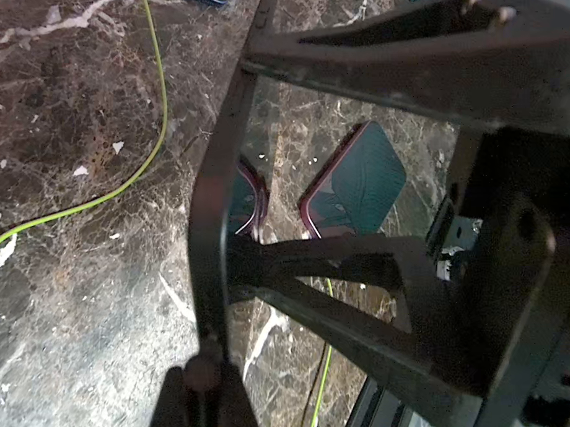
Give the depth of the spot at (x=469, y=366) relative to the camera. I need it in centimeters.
about 14.5 cm
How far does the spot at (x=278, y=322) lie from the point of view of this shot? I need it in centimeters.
about 31.5 cm
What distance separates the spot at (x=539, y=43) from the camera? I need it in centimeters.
about 8.7 cm
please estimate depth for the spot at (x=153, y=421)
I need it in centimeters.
about 7.9 cm
